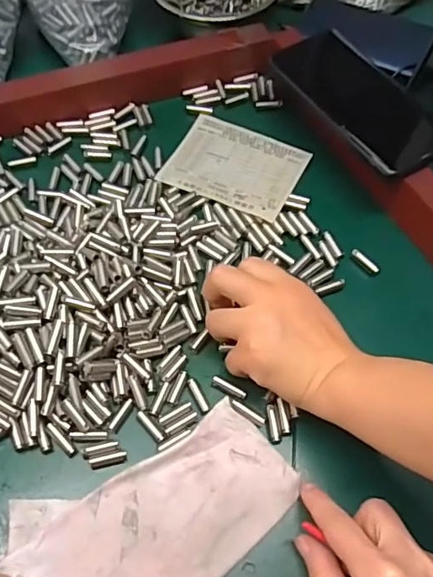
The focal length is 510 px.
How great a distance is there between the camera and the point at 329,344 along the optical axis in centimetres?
33.0

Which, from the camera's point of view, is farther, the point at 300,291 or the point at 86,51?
the point at 86,51

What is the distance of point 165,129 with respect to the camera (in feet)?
1.60

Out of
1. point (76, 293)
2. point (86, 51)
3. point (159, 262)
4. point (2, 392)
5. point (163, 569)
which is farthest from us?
point (86, 51)

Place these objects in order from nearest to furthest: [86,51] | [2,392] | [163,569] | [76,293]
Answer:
1. [163,569]
2. [2,392]
3. [76,293]
4. [86,51]

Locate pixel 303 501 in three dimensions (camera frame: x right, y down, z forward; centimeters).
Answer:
(5.0, 13.2, 31.3)

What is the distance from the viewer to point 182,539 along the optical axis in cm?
29.8

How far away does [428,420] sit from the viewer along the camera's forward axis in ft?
0.85

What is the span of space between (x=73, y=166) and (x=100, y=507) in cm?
29.4

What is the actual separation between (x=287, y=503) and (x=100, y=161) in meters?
0.32

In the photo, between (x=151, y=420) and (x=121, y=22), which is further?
(x=121, y=22)

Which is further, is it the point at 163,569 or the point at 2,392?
the point at 2,392

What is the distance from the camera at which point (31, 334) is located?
1.079 ft

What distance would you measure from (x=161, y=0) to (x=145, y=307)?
33.0cm

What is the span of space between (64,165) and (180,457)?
280mm

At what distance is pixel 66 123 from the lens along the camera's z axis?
1.579ft

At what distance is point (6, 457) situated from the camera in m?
0.32

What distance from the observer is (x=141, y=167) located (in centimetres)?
45.8

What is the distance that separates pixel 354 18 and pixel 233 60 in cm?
14.6

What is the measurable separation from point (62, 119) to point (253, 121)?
7.04 inches

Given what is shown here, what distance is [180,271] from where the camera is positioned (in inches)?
15.62

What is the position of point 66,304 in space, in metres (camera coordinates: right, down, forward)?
(-0.108, 0.013, 0.347)

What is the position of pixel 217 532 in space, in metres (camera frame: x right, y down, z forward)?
(-0.002, 0.151, 0.304)
